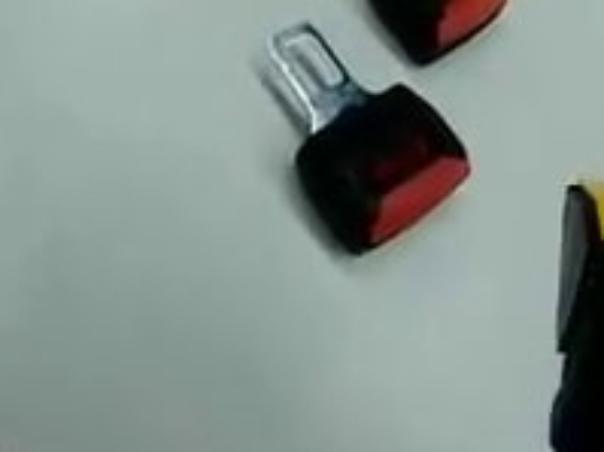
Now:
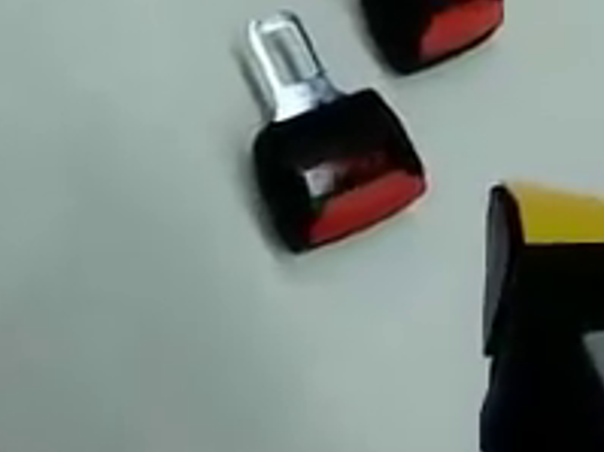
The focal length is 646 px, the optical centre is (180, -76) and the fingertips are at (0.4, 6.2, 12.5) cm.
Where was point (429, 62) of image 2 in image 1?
[447, 48]
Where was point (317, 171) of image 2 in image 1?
[366, 173]
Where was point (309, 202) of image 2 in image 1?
[364, 204]
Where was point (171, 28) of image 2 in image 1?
[190, 57]
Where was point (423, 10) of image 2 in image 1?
[433, 0]
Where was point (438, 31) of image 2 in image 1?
[451, 18]
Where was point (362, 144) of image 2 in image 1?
[404, 138]
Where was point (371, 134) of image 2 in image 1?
[410, 128]
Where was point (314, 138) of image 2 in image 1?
[356, 142]
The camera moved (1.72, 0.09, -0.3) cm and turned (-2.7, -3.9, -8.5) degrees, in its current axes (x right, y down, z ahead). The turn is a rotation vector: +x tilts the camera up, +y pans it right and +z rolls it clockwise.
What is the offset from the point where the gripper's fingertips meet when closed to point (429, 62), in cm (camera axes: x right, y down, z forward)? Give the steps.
Match in image 1: (447, 48)
Lens distortion: large, but it mostly cancels out here
With the camera's turn undone = (447, 48) rotated by (2.7, 3.9, 8.5) degrees = (477, 62)
Disparity in x = 477 - 429 = 48 px
Pixels from centre = 477 - 180 = 297 px
Depth = (focal length × move right - pixels from centre × move ahead) / disparity = (646 × 1.72 - 297 × (-0.3)) / 48 = (1111.12 - (-89.1)) / 48 = 1200.22 / 48 = 25.0 cm
Right of the camera ≈ 10.3 cm
Down from the camera ≈ 5.7 cm
Offset = (right, down, depth) - fingertips = (10.3, 5.7, 25.0) - (0.4, 6.2, 12.5) = (9.9, -0.5, 12.5) cm
Between the fingers? no
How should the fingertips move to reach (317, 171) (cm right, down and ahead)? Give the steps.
Match in image 1: (366, 173)
Lens distortion: large, but it mostly cancels out here
With the camera's turn undone = (366, 173) rotated by (2.7, 3.9, 8.5) degrees = (374, 171)
Disparity in x = 374 - 317 = 57 px
Pixels from centre = 374 - 180 = 194 px
Depth = (focal length × move right - pixels from centre × move ahead) / disparity = (646 × 1.72 - 194 × (-0.3)) / 57 = (1111.12 - (-58.2)) / 57 = 1169.32 / 57 = 20.5 cm
Right of the camera ≈ 4.7 cm
Down from the camera ≈ 8.4 cm
Offset = (right, down, depth) - fingertips = (4.7, 8.4, 20.5) - (0.4, 6.2, 12.5) = (4.3, 2.2, 8.0) cm
Between the fingers? no
